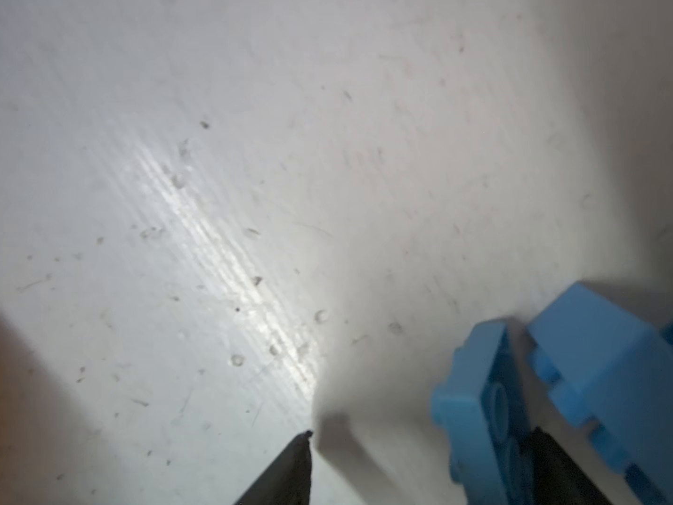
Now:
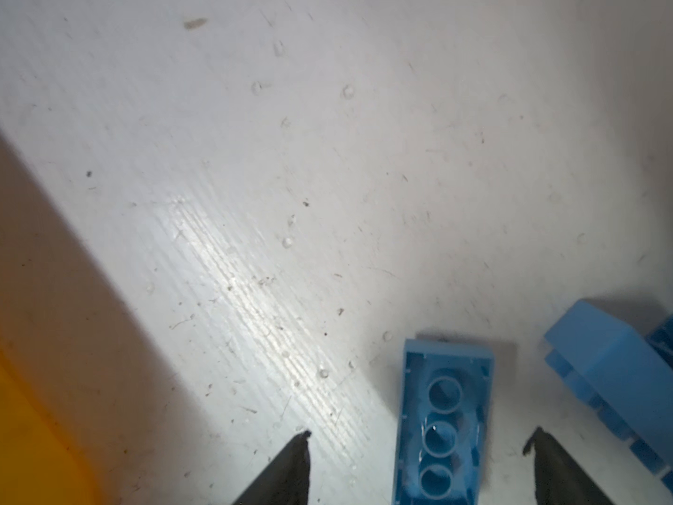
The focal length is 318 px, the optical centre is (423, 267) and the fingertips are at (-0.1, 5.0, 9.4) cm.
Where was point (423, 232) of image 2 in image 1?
[373, 177]
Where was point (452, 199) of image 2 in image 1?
[415, 131]
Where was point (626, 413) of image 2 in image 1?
[630, 442]
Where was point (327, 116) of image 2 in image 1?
out of view
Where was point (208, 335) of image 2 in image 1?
[74, 302]
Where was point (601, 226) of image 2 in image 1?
[613, 186]
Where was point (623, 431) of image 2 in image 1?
[619, 460]
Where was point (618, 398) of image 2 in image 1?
[622, 423]
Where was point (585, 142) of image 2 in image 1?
[604, 65]
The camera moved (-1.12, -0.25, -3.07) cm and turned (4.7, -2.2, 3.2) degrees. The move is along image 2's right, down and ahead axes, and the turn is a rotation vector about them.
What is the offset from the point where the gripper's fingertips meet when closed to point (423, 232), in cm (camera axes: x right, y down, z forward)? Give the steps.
Same point in image 1: (373, 177)
Lens distortion: small
Without the rotation = (373, 177) rotated by (-4.7, 2.2, -3.2) degrees = (382, 207)
Disparity in x = 382 - 423 = -41 px
Pixels from centre = 382 - 423 = -41 px
Depth = (focal length · move right - pixels from centre · move ahead) / disparity = (318 · (-1.12) - (-41) · (-3.07)) / (-41) = (-356.16 - 125.87) / (-41) = -482.03 / (-41) = 11.8 cm
Right of the camera = (x - centre x) · depth / focal length = (423 - 423) · 11.8 / 318 = 0.0 cm
Down from the camera = (y - centre y) · depth / focal length = (232 - 267) · 11.8 / 318 = -1.3 cm
From the fingertips = (right, down, depth) - fingertips = (0.0, -1.3, 11.8) - (-0.1, 5.0, 9.4) = (0.1, -6.3, 2.4) cm
Between the fingers? no
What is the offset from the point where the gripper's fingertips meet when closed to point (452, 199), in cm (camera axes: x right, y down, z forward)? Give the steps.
Same point in image 1: (415, 131)
Lens distortion: small
Without the rotation = (415, 131) rotated by (-4.7, 2.2, -3.2) degrees = (421, 161)
Disparity in y = 161 - 199 = -38 px
Pixels from centre = 161 - 267 = -106 px
Depth = (focal length · move down - pixels from centre · move ahead) / disparity = (318 · (-0.25) - (-106) · (-3.07)) / (-38) = (-79.5 - 325.42) / (-38) = -404.92 / (-38) = 10.7 cm
Right of the camera ≈ 1.0 cm
Down from the camera ≈ -2.1 cm
From the fingertips = (right, down, depth) - fingertips = (1.0, -2.1, 10.7) - (-0.1, 5.0, 9.4) = (1.1, -7.1, 1.3) cm
Between the fingers? no
